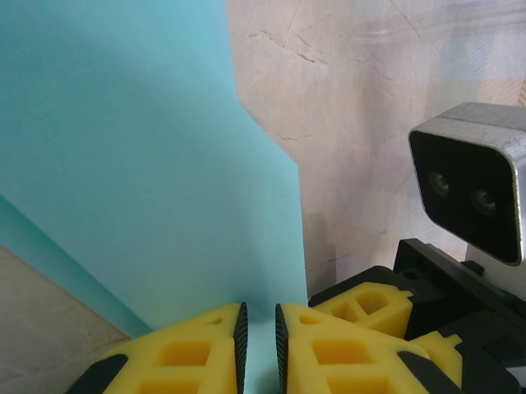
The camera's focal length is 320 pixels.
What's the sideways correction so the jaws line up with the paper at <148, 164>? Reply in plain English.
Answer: For the paper at <148, 164>: 24 mm to the left.
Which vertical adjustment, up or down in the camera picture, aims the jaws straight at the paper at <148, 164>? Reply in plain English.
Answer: Up in the wrist-cam view.
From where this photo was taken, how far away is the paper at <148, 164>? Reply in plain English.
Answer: It's about 69 mm away.
